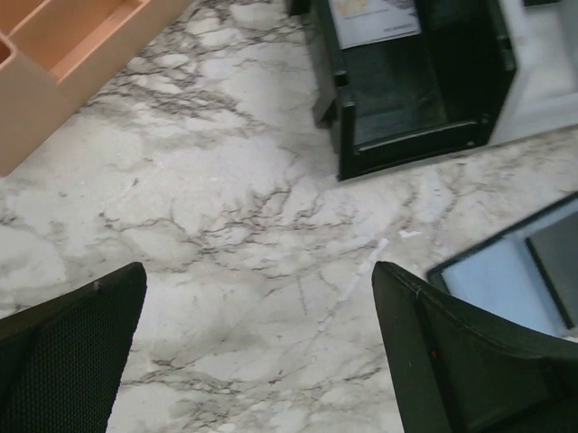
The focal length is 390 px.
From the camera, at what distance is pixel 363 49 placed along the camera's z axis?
321mm

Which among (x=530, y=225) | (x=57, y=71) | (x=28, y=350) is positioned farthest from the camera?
(x=530, y=225)

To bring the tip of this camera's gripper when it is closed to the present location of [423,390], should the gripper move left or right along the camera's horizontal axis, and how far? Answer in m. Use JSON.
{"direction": "right", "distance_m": 0.046}

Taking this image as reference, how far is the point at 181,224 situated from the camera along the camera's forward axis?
302 mm

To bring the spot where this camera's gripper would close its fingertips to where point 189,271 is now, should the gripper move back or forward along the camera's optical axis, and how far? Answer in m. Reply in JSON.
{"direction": "forward", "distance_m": 0.152}

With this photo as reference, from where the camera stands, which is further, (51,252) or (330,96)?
(51,252)

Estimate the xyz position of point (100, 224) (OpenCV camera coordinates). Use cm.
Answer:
(-14.4, 0.6, 29.5)

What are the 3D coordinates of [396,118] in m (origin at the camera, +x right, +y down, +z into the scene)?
(0.087, -0.080, 0.321)

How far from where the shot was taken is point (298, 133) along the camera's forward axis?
1.034ft

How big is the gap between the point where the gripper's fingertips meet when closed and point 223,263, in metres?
0.161

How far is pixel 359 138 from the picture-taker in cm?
31.8

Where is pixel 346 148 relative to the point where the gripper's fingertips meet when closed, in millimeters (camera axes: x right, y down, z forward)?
(49, -66, 114)

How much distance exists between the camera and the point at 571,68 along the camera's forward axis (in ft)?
1.110

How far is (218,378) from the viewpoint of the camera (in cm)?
30.0

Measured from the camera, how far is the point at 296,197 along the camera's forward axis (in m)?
0.313

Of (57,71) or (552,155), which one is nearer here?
(57,71)

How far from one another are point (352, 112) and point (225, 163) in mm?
113

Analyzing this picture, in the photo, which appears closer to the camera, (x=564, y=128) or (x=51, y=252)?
(x=51, y=252)

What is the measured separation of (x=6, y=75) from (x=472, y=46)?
0.296 meters

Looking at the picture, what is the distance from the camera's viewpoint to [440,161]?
32.7cm

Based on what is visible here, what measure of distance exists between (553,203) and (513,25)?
0.162m

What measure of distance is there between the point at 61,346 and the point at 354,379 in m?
0.267

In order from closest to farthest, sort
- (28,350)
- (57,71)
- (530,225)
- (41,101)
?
(28,350), (41,101), (57,71), (530,225)

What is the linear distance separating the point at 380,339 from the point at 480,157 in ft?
0.567

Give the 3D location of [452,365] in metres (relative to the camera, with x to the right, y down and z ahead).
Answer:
(0.036, 0.033, 0.086)

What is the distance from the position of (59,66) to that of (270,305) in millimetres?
238

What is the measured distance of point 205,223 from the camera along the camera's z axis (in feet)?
0.997
